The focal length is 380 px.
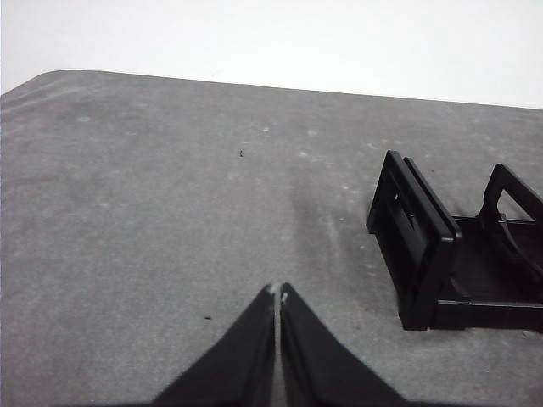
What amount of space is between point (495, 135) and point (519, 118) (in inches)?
4.99

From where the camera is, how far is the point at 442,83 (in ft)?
2.305

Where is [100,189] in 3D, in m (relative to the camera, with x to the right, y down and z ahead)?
(-0.174, -0.014, 0.379)

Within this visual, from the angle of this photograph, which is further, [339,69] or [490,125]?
[339,69]

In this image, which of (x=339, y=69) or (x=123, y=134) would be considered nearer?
(x=123, y=134)

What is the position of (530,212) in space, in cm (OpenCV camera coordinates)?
(18.7, 0.6, 28.7)

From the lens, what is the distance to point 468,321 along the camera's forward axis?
0.268 metres

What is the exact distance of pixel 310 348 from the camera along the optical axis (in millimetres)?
83

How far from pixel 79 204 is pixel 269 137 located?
0.255m

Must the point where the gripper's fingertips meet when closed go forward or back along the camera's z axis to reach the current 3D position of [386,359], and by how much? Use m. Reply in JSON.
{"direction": "forward", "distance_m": 0.122}

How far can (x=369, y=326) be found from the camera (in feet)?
0.871

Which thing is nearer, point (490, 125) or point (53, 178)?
point (53, 178)

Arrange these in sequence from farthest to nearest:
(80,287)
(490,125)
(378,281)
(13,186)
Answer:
(490,125) > (13,186) > (378,281) > (80,287)

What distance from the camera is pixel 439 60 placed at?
2.230 feet

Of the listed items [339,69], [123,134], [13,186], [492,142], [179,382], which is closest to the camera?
[179,382]

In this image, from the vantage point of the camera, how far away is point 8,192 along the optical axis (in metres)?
0.363

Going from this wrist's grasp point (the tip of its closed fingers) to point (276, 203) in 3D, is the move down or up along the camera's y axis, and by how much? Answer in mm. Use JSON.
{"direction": "up", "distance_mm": 30}

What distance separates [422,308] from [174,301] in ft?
0.555

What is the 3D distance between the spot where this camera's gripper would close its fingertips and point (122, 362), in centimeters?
15.3

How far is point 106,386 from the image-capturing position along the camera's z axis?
0.705 feet

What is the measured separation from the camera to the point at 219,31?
2.147ft

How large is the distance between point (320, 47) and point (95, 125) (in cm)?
38.9

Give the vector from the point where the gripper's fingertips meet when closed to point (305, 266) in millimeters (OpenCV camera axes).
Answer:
(21, 21, 188)

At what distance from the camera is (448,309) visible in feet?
0.857

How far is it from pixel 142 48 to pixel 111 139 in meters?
0.275

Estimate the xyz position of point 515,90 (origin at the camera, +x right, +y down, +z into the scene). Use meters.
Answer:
(0.435, -0.209, 0.709)

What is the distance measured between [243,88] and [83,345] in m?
0.542
